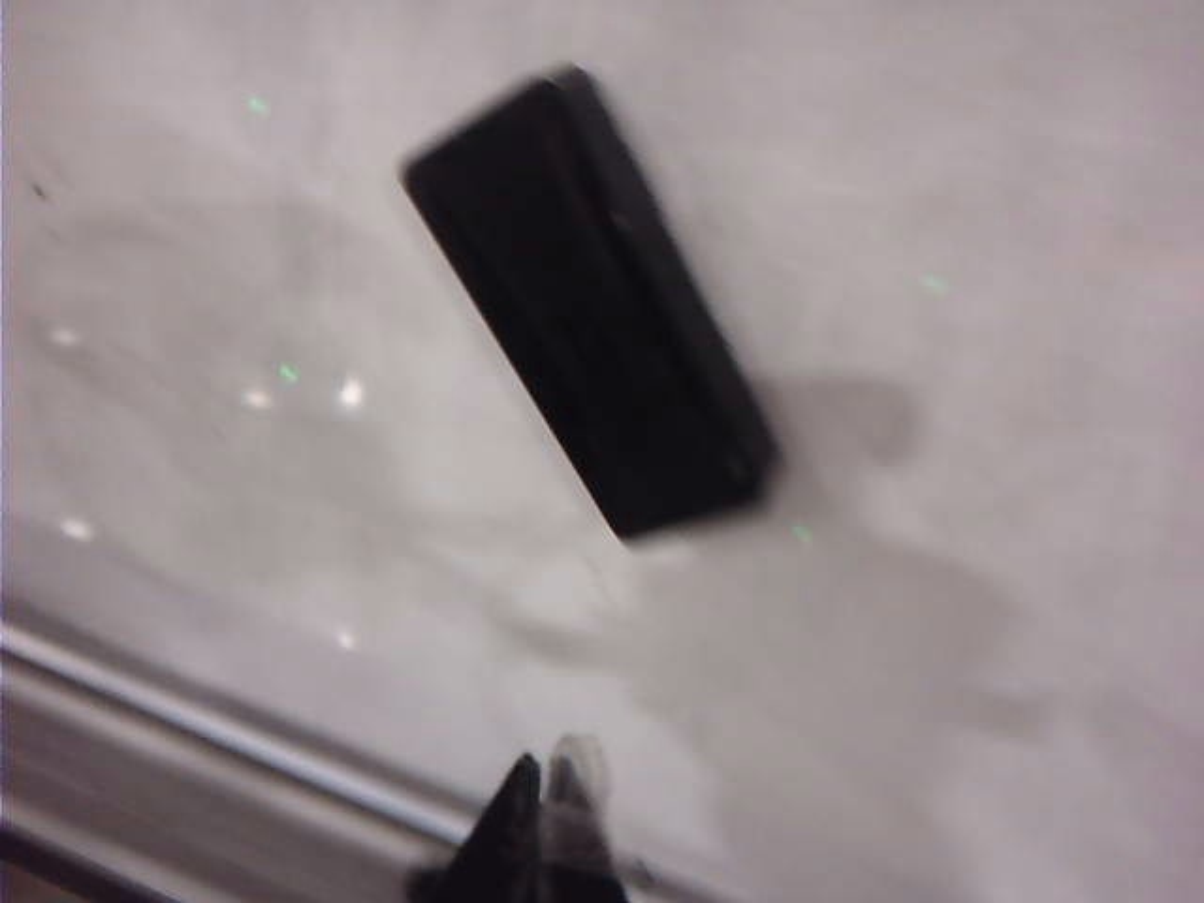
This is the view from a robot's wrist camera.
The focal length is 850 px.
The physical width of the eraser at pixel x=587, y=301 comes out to 6 centimetres.
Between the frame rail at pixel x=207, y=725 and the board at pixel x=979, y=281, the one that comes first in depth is the board.
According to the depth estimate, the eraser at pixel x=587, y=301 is 23 centimetres from the camera.
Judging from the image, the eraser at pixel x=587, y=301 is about 13 centimetres long.
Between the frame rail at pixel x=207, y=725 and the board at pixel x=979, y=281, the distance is 38 centimetres.
